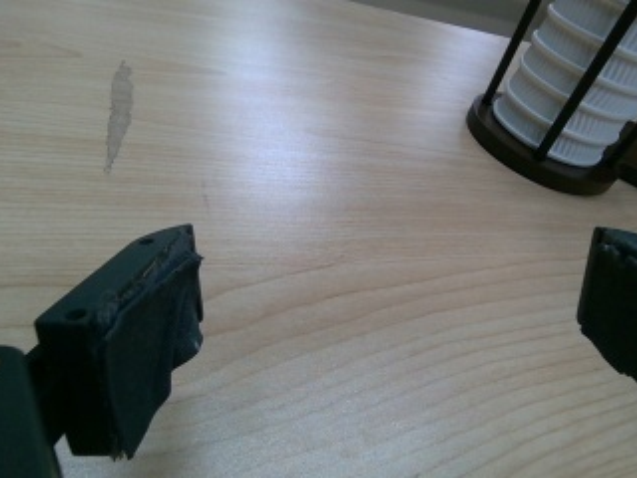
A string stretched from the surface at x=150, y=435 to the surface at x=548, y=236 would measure 20.1 centimeters.
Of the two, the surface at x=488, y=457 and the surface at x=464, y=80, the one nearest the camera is the surface at x=488, y=457.
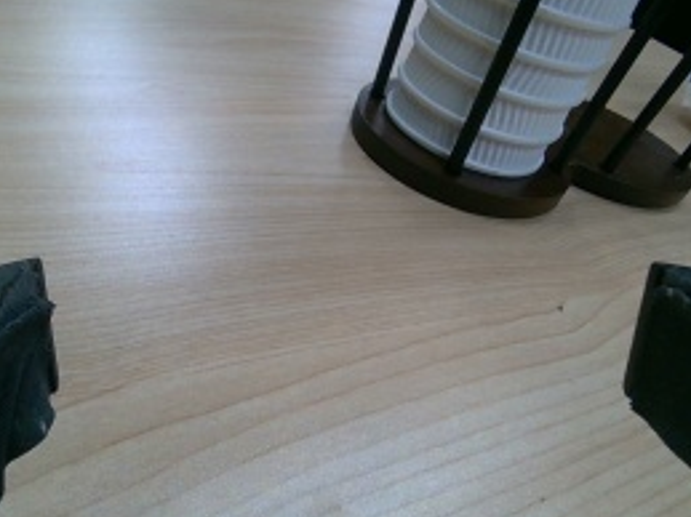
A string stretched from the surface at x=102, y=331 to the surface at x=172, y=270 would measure 3.2 centimeters.
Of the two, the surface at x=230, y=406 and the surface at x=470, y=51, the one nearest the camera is the surface at x=230, y=406.
